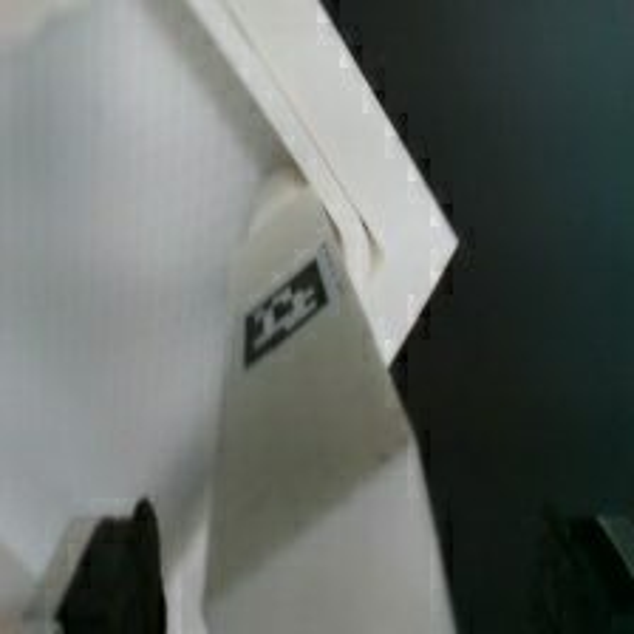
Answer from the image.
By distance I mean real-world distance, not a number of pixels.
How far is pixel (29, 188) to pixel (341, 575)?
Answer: 0.172 metres
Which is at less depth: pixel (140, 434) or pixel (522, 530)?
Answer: pixel (140, 434)
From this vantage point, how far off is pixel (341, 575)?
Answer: 0.066 metres
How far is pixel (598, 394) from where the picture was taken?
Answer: 0.231 metres
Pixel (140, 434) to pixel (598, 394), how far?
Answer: 0.228 metres
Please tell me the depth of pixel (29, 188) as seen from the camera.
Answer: 0.179 metres
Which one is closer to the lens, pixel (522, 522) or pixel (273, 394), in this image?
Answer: pixel (273, 394)
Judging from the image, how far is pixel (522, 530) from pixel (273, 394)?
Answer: 0.204 metres
